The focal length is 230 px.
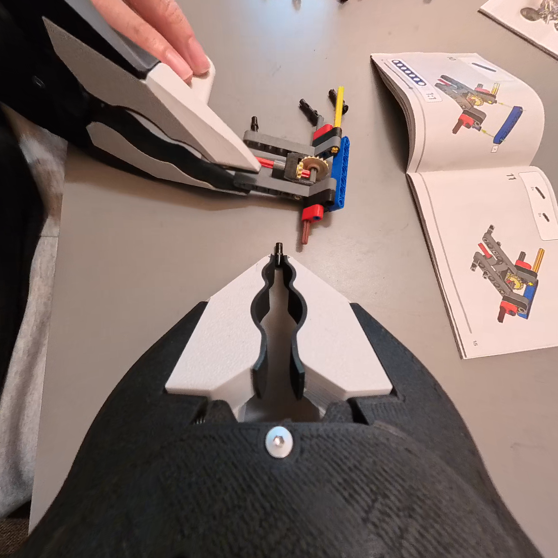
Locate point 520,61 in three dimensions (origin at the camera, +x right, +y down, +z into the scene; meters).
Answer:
(0.229, -0.206, 0.222)

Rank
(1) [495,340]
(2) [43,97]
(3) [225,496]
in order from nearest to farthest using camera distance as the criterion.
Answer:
1. (3) [225,496]
2. (2) [43,97]
3. (1) [495,340]

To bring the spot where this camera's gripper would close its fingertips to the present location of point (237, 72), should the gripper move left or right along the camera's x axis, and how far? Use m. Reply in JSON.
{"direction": "left", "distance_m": 0.036}

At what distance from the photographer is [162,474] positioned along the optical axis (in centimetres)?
4.5

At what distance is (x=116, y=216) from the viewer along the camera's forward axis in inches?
6.24

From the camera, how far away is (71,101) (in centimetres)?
13.0

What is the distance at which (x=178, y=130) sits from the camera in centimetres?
12.2

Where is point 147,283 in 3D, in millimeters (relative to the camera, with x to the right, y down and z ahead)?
(-83, 3, 148)

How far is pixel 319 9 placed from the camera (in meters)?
0.227

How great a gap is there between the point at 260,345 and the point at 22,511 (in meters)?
0.296

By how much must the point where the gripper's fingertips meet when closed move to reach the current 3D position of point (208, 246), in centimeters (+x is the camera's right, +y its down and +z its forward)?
(-4.7, -0.7, 0.4)

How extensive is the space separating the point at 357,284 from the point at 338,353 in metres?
0.090

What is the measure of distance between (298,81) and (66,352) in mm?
262

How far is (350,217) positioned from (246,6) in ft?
0.775

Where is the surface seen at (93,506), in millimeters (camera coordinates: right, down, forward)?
(-33, 40, 41)

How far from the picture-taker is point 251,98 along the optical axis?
0.633ft

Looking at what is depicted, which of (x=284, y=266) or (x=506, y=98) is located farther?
(x=506, y=98)

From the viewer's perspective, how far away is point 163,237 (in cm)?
15.7

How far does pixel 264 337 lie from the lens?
79 millimetres

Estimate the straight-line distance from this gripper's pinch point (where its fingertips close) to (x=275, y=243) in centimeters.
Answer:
1.2

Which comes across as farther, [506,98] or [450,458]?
[506,98]

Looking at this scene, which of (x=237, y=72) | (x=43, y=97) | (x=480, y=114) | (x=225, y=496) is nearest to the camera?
(x=225, y=496)

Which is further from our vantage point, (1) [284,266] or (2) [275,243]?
(2) [275,243]

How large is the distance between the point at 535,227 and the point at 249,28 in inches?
11.45

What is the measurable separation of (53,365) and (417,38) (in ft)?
1.283

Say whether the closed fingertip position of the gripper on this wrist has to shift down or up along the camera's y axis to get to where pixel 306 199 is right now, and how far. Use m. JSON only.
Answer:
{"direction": "up", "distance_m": 0.039}

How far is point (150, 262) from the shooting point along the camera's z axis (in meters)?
0.151
